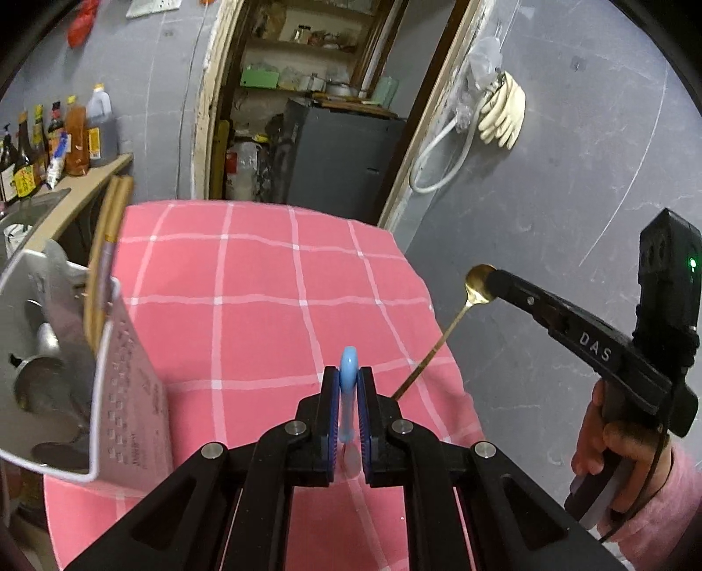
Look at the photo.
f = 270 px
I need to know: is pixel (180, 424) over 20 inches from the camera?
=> no
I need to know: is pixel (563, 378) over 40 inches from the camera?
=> no
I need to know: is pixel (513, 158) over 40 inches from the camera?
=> no
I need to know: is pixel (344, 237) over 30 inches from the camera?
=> no
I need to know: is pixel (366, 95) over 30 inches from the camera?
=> yes
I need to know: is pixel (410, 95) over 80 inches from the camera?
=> no
